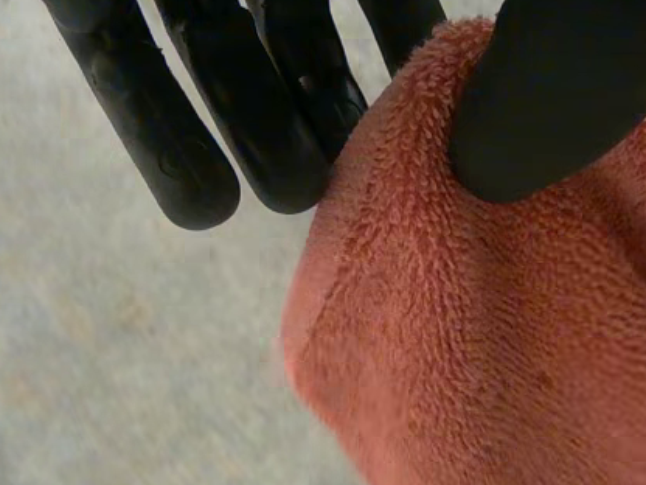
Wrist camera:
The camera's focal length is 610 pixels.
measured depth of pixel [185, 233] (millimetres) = 744
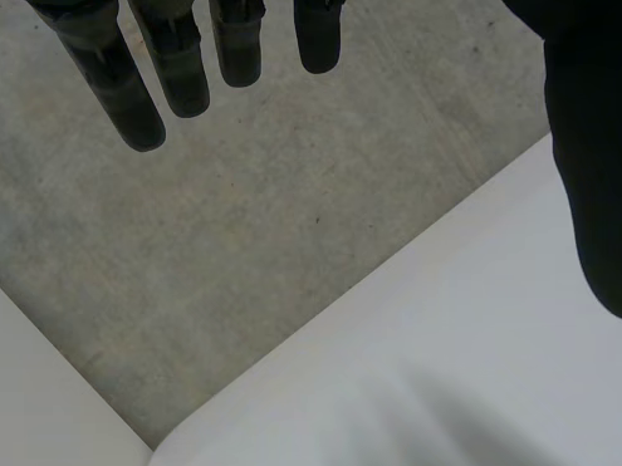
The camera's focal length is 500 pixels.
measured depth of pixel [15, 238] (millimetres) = 617
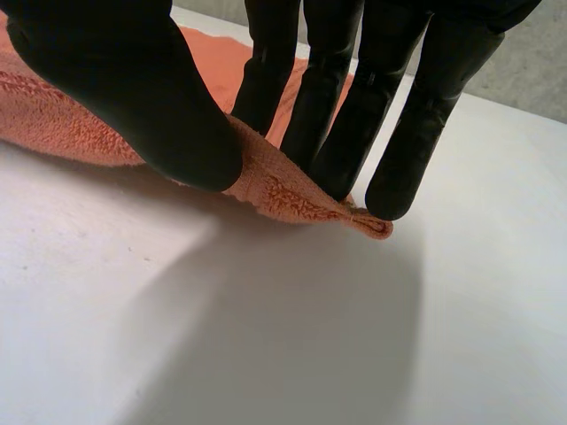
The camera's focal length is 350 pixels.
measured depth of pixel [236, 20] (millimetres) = 664
